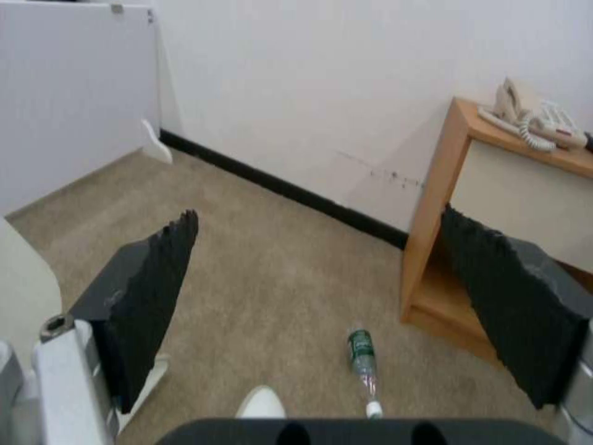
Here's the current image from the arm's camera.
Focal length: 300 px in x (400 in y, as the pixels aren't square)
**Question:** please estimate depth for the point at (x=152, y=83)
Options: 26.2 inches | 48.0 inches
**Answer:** 48.0 inches

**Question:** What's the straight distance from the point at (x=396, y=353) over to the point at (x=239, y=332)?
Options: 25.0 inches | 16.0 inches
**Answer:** 16.0 inches

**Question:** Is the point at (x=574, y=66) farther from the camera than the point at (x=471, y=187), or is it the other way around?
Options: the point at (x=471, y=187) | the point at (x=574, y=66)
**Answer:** the point at (x=574, y=66)

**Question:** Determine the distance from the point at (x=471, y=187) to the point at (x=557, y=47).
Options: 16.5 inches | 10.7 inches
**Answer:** 16.5 inches

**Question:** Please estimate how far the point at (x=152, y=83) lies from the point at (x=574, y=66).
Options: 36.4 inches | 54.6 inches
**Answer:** 54.6 inches

